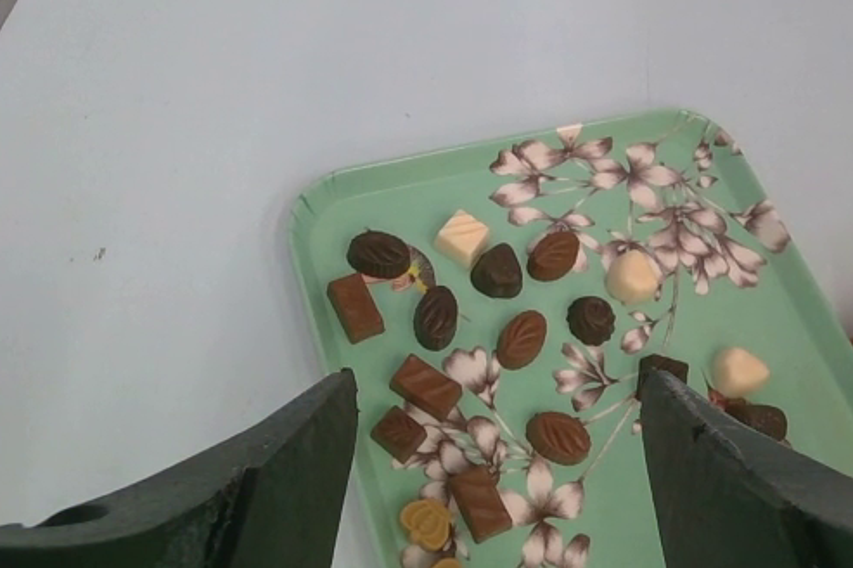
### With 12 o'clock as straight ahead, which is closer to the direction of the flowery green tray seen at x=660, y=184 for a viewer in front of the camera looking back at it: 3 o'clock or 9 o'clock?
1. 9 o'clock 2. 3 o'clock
1

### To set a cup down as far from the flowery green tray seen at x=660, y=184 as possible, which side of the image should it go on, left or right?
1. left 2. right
1

